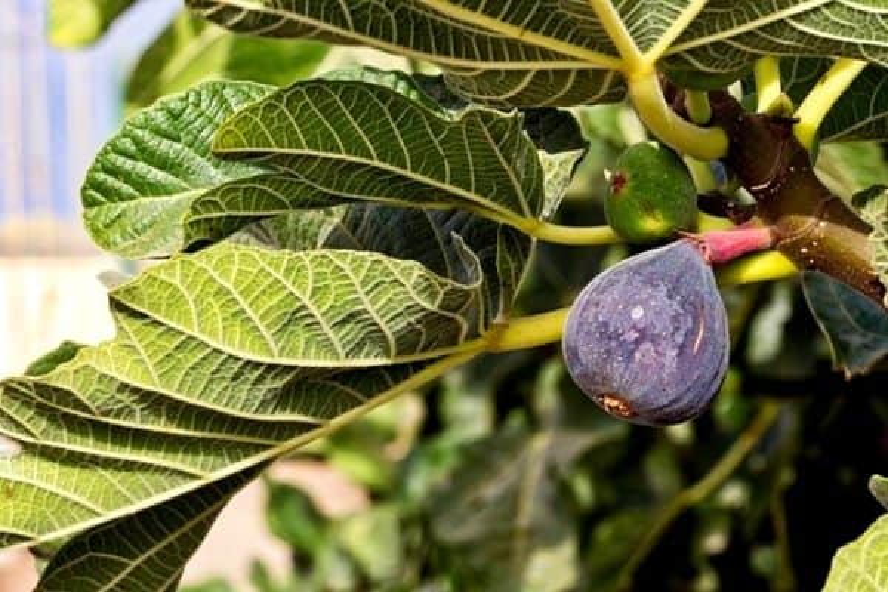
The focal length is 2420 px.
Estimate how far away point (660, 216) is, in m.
0.69
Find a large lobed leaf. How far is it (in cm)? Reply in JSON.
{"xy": [318, 157], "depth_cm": 69.6}
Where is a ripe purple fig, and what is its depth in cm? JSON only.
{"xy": [650, 336], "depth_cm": 66.1}
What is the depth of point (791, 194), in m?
0.69
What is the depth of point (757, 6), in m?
0.67
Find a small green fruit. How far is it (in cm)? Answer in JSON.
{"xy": [650, 194], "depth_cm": 69.5}
